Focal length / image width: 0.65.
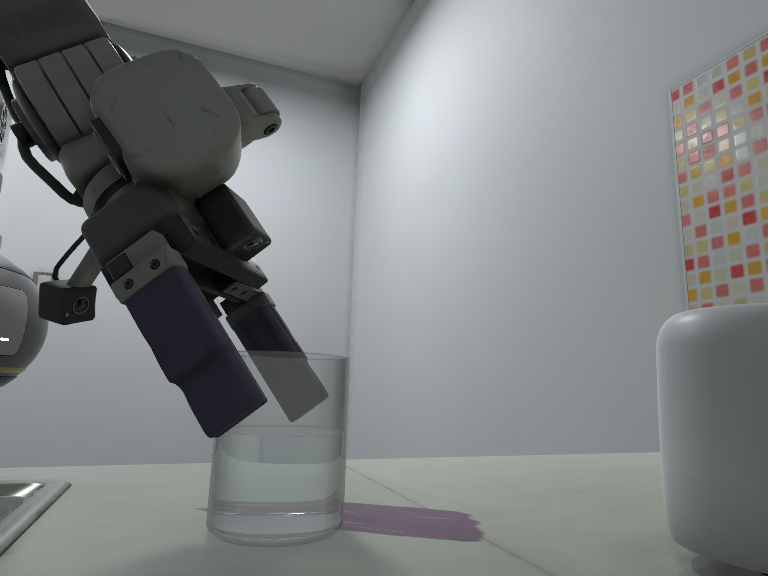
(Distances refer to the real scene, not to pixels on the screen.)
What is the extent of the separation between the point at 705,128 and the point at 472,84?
2.862 ft

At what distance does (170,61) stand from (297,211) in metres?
2.247

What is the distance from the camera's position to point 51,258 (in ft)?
6.735

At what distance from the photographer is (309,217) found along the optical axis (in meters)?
2.490

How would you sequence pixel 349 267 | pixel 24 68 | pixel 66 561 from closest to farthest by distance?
pixel 66 561 < pixel 24 68 < pixel 349 267

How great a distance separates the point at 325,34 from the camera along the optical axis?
2.319 meters

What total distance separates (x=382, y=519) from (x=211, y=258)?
17.2 cm

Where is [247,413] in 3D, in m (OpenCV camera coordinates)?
(-0.059, 0.055, 0.221)

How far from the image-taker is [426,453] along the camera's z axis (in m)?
1.608

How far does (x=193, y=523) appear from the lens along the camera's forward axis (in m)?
0.265

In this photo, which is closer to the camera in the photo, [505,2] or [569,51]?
[569,51]

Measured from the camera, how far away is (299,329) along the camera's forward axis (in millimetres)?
2380

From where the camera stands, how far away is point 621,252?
37.67 inches

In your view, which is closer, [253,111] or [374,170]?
[253,111]

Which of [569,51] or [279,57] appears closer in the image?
[569,51]

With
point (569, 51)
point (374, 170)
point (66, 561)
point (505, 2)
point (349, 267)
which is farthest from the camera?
point (349, 267)

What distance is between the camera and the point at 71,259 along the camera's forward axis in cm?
207.9

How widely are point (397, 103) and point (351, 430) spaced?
145.9 cm

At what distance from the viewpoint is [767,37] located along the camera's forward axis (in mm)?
737

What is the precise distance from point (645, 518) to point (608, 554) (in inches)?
3.53

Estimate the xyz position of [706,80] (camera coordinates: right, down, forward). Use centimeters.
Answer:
(52.2, -33.6, 82.1)

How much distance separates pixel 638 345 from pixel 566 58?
68.1cm

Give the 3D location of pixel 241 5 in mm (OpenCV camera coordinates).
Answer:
(-606, -1201, 2156)
